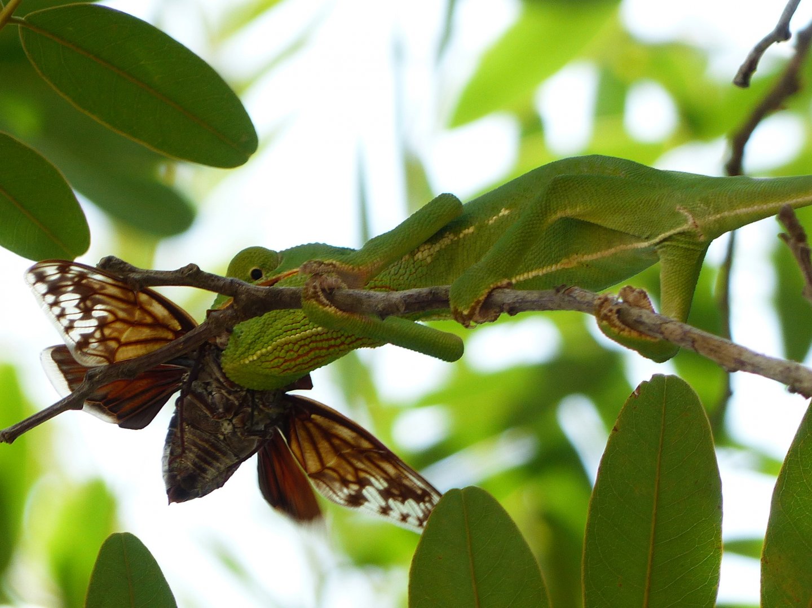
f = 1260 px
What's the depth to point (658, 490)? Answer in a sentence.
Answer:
That's 0.168 m.
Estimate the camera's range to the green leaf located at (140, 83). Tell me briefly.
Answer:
Depth: 0.201 m.
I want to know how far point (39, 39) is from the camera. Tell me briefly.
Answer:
Roughly 0.198 m.
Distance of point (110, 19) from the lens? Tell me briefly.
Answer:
Roughly 0.196 m from the viewpoint.
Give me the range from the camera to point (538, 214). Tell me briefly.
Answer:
Around 0.206 m.
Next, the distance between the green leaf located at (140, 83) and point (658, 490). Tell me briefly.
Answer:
~0.102 m
